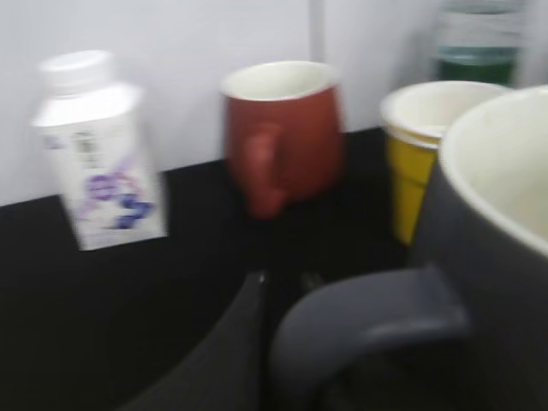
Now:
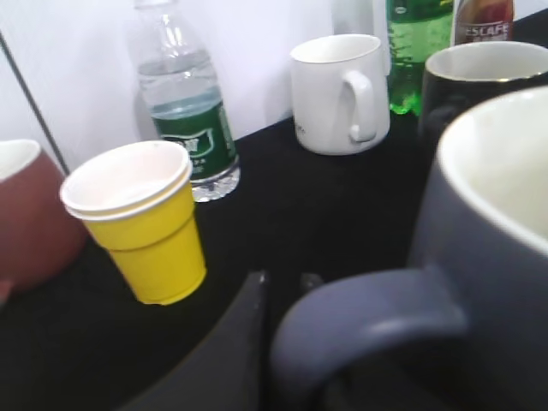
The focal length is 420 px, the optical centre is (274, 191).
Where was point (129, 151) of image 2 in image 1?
[438, 87]
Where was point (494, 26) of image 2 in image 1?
out of view
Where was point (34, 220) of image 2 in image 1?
[316, 140]
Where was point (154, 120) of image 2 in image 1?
[435, 63]
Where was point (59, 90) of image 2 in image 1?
[338, 18]
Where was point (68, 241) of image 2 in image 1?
[331, 169]
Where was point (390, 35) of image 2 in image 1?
out of view
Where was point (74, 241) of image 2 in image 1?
[334, 170]
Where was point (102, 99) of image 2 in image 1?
[370, 35]
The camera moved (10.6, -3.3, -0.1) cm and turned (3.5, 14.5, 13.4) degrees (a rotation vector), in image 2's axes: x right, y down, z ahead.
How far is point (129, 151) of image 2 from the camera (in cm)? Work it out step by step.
Same point in image 1: (438, 87)
Lens distortion: small
Without the rotation = (438, 87) rotated by (-3.5, -14.5, -13.4) degrees = (301, 98)
Parallax in x = 301 − 129 = 172 px
Pixels from centre = 301 − 274 = 27 px
Depth = (focal length × move right − pixels from centre × move ahead) / parallax = (420 × 10.6 − 27 × (-0.1)) / 172 = (4452 − (-2.7)) / 172 = 4454.7 / 172 = 25.9 cm
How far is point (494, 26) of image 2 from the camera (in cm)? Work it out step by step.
Same point in image 1: out of view, so can't triangulate
Estimated depth ≈ 43.1 cm
